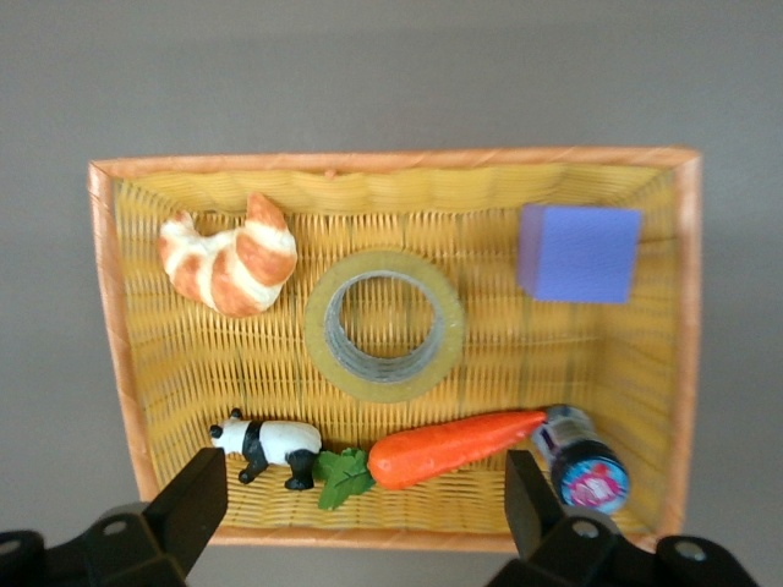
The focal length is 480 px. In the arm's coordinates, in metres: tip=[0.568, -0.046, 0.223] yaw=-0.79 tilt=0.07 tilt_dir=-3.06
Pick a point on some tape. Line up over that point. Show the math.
Tape: pixel (371, 378)
Going straight down, the gripper lands at: (395, 336)
Gap right in the picture ≈ -0.016 m
Gap up in the picture ≈ -0.022 m
Picture right, in the arm's axes = (cos(yaw), sin(yaw)) = (cos(-0.79), sin(-0.79)) = (0.704, -0.710)
Picture up, in the arm's axes = (-sin(yaw), cos(yaw)) = (0.710, 0.704)
Move = gap right × picture right + gap up × picture up = -0.016 × (0.704, -0.710) + (-0.022) × (0.710, 0.704) = (-0.027, -0.004) m
Target = tip + move = (0.568, -0.046) + (-0.027, -0.004) = (0.541, -0.050) m
Length of the move = √((-0.027)² + (-0.004)²) = 0.027 m
Lined up to begin with (within 0.02 m)? 0.027 ≥ 0.02, so no
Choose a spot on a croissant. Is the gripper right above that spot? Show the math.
Croissant: pixel (235, 269)
Going straight down, the gripper lands at: (395, 336)
Gap right in the picture ≈ -0.108 m
Gap up in the picture ≈ 0.060 m
Picture right, in the arm's axes = (cos(yaw), sin(yaw)) = (cos(-0.79), sin(-0.79)) = (0.704, -0.710)
Picture up, in the arm's axes = (-sin(yaw), cos(yaw)) = (0.710, 0.704)
Move = gap right × picture right + gap up × picture up = -0.108 × (0.704, -0.710) + 0.060 × (0.710, 0.704) = (-0.033, 0.119) m
Target = tip + move = (0.568, -0.046) + (-0.033, 0.119) = (0.535, 0.073) m
Length of the move = √((-0.033)² + 0.119²) = 0.123 m
Lined up (within 0.02 m)? 0.123 ≥ 0.02, so no
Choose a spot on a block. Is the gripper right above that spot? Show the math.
Block: pixel (578, 250)
Going straight down, the gripper lands at: (395, 336)
Gap right in the picture ≈ 0.121 m
Gap up in the picture ≈ 0.070 m
Picture right, in the arm's axes = (cos(yaw), sin(yaw)) = (cos(-0.79), sin(-0.79)) = (0.704, -0.710)
Picture up, in the arm's axes = (-sin(yaw), cos(yaw)) = (0.710, 0.704)
Move = gap right × picture right + gap up × picture up = 0.121 × (0.704, -0.710) + 0.070 × (0.710, 0.704) = (0.135, -0.037) m
Target = tip + move = (0.568, -0.046) + (0.135, -0.037) = (0.703, -0.083) m
Length of the move = √(0.135² + (-0.037)²) = 0.140 m
Lined up (within 0.02 m)? 0.140 ≥ 0.02, so no
